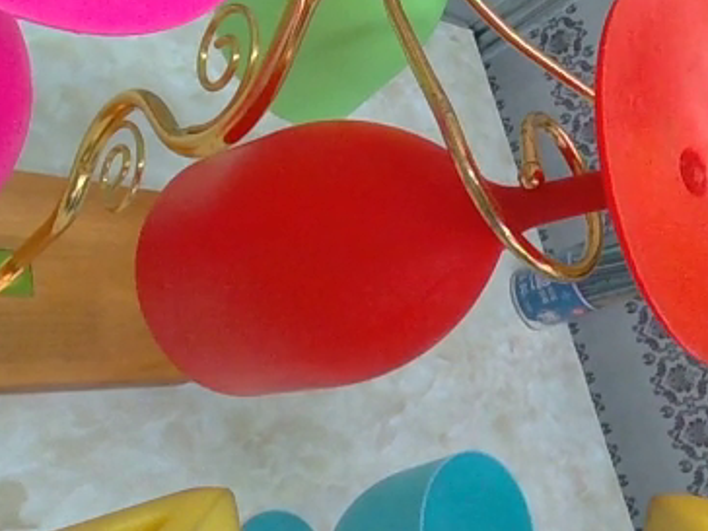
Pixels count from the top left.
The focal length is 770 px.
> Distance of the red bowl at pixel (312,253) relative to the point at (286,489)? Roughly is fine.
344mm
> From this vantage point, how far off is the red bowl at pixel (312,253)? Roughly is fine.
194mm
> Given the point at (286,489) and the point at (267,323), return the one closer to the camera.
the point at (267,323)
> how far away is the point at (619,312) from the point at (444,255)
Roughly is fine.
719mm
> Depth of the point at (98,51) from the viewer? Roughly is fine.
528mm
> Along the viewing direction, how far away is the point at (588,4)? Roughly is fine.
870mm
